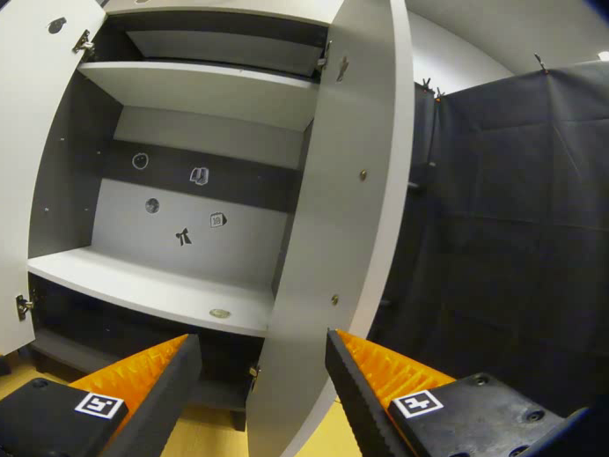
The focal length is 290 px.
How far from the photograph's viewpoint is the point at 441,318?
0.929 metres

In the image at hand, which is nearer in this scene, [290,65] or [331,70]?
[331,70]

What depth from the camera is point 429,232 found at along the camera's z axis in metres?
1.066

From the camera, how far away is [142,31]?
0.401 m

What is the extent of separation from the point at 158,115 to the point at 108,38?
0.267 metres

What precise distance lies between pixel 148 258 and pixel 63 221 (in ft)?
0.758

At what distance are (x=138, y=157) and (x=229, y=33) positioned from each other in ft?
1.290

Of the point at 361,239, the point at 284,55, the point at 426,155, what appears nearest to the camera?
the point at 361,239

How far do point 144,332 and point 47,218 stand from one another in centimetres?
39.2

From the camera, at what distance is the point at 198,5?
0.332 m

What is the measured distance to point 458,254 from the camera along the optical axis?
937mm

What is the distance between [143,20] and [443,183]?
115.7 centimetres

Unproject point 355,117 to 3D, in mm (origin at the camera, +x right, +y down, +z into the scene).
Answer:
(47, -107, 224)

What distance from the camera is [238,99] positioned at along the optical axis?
1.609ft

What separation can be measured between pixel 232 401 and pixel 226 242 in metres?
0.410

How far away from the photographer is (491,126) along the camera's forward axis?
2.790 ft

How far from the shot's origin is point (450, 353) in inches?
33.37

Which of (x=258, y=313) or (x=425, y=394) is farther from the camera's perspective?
(x=258, y=313)

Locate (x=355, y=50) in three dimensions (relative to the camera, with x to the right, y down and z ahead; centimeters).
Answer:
(6.3, -20.7, 23.7)

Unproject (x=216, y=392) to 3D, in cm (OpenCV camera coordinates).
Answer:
(-16.4, 39.5, 47.7)

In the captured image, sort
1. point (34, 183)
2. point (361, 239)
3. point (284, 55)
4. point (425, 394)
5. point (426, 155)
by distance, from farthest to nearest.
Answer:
point (426, 155), point (284, 55), point (34, 183), point (361, 239), point (425, 394)

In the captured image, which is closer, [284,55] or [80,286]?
[80,286]

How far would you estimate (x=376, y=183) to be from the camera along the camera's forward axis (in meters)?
0.169
